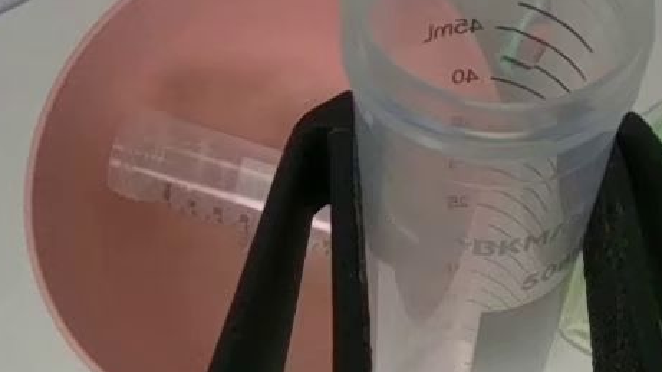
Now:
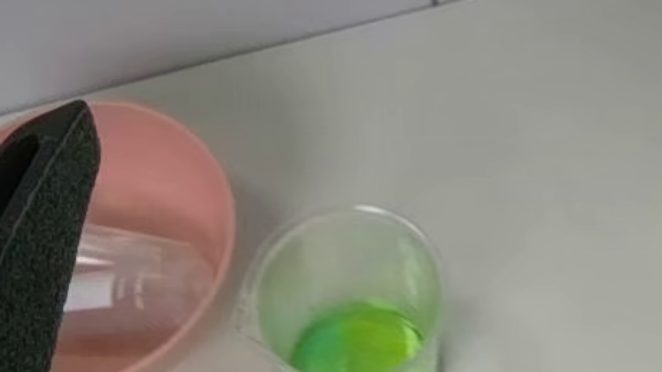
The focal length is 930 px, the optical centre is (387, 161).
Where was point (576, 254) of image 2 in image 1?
out of view
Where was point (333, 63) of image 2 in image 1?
out of view
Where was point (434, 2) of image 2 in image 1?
out of view
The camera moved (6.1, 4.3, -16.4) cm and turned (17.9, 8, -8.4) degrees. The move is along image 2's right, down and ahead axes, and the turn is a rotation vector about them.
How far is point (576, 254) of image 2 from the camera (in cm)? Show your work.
In image 1: out of view, so can't triangulate
Depth ~ 50.0 cm
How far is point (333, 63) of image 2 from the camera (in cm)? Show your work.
In image 1: out of view, so can't triangulate
Depth ~ 56.6 cm
